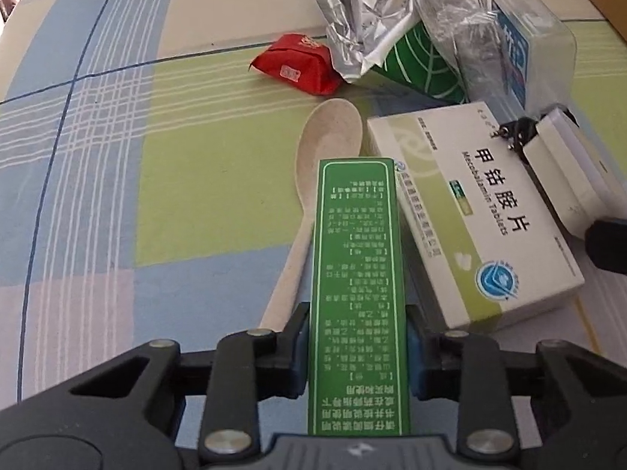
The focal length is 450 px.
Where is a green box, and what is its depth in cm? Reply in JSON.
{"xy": [360, 361], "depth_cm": 12.6}
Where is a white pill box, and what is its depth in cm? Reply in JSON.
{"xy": [489, 257], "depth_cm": 19.0}
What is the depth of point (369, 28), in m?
0.28
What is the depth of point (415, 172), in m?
0.22
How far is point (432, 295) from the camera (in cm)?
18.5
